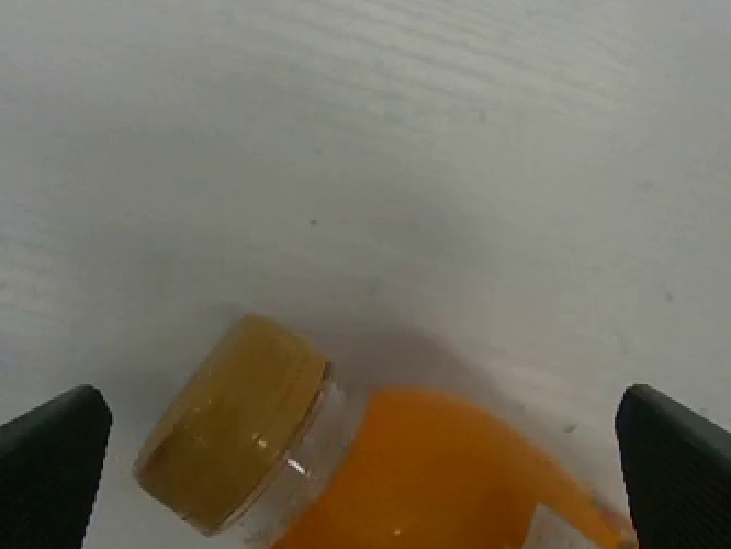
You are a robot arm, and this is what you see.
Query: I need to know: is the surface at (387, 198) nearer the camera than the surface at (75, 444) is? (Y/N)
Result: N
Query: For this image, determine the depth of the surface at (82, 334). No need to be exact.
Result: 18 cm
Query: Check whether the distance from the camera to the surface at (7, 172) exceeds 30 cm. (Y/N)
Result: N
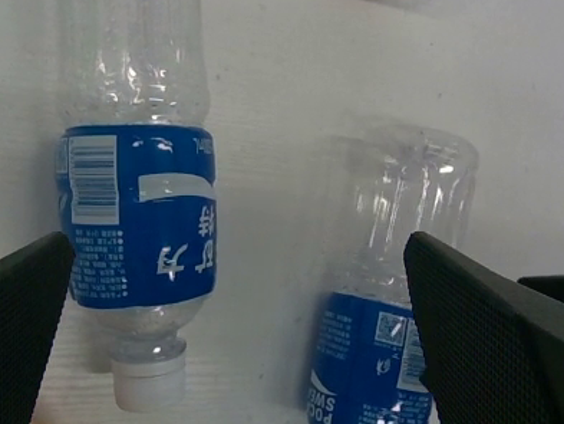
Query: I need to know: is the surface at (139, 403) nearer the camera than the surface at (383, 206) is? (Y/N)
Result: Y
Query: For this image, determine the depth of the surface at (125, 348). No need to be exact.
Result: 23 cm
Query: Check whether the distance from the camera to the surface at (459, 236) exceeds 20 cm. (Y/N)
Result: Y
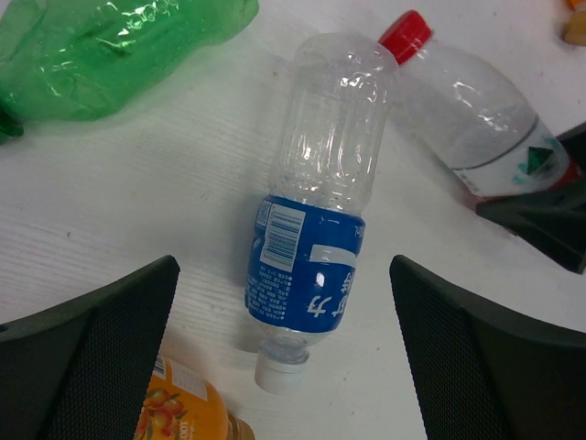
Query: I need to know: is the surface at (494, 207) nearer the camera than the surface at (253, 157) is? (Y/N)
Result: N
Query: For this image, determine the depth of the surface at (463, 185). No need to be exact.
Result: 30 cm
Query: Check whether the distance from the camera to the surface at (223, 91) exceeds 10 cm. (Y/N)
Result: Y
